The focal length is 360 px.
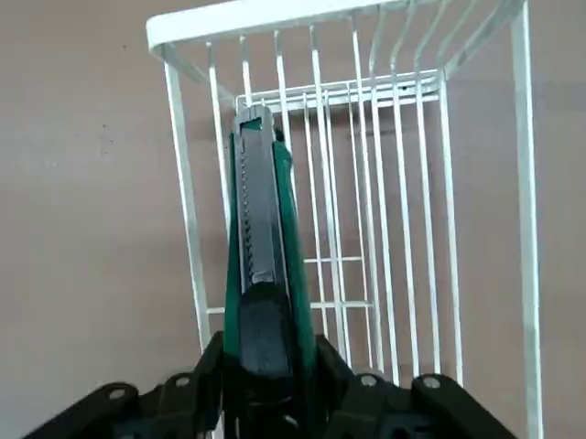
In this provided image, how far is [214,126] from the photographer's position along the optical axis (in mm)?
347

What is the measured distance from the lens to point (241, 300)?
13.0cm

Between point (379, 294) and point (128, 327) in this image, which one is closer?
point (379, 294)

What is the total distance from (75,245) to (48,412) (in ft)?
0.66

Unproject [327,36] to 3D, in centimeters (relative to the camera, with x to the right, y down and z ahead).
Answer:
(3.1, -17.1, 32.5)

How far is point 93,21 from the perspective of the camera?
354 millimetres

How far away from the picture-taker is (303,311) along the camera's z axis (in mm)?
131

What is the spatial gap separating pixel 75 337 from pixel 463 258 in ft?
1.36

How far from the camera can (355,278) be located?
0.34m

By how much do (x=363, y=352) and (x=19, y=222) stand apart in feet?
1.29

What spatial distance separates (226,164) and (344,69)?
0.14m

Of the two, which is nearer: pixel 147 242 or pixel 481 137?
pixel 481 137

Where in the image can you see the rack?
[275, 11]

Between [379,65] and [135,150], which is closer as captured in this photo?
[379,65]

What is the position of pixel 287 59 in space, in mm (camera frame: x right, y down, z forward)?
(-7, -152, 332)

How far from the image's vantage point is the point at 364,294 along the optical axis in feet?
1.11

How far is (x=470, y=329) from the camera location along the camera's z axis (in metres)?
0.33

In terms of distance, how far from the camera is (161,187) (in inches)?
14.17
